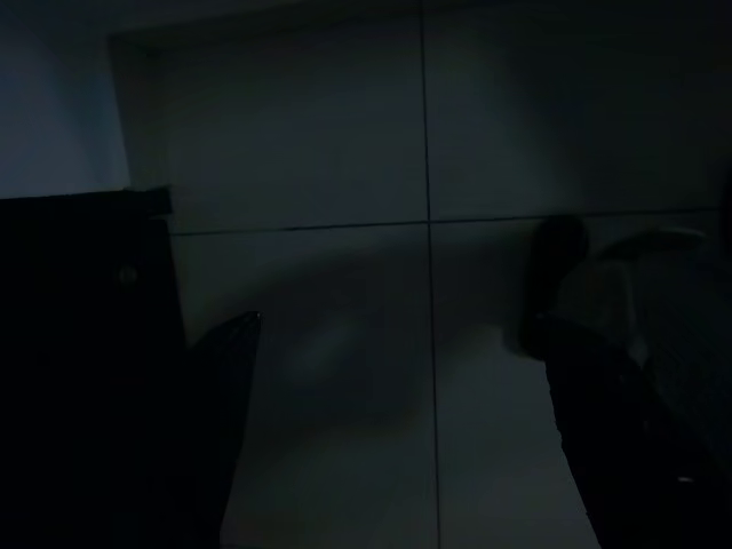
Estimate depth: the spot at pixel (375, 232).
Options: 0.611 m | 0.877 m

0.611 m

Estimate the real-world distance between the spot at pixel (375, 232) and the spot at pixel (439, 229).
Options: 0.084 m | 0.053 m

0.084 m

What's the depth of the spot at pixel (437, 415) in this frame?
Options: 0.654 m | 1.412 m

0.654 m

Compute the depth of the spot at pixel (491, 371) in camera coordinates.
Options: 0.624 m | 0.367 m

0.624 m

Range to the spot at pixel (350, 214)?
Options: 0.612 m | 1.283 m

0.612 m

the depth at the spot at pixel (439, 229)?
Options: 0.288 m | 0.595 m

0.595 m

